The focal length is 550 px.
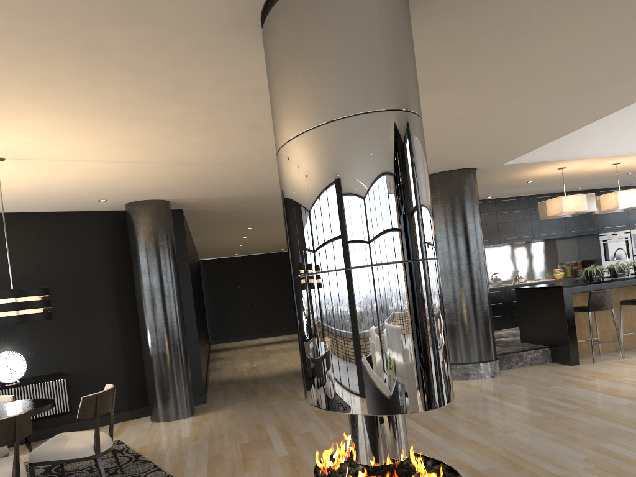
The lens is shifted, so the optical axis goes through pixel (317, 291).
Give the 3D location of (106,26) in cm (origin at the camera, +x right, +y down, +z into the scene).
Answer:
(-98, -122, 253)

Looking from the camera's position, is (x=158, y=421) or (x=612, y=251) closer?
(x=158, y=421)

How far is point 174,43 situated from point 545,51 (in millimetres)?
2270

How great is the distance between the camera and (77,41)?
264cm

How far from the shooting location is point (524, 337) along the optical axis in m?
8.32

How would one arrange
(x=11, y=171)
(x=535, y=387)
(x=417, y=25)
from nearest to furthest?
(x=417, y=25) < (x=11, y=171) < (x=535, y=387)

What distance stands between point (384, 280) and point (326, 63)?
897 mm

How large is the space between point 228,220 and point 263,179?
3.19m

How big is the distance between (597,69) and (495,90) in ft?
2.27

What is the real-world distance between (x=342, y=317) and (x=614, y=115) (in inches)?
276

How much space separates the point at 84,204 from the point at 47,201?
46 cm

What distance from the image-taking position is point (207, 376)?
9.57 meters

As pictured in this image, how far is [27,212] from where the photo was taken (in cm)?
660

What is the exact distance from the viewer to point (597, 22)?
3.12 meters

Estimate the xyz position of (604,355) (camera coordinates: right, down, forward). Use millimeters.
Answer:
(4047, 913, 7757)

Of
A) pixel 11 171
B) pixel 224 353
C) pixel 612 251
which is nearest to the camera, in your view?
pixel 11 171

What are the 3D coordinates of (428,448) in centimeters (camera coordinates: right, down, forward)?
(92, 130, 453)

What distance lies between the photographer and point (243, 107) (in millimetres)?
3840

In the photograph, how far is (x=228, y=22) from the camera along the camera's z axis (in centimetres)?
263

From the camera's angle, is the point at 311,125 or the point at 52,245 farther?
the point at 52,245

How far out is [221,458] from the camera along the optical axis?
16.1 feet

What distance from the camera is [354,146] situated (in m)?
2.15
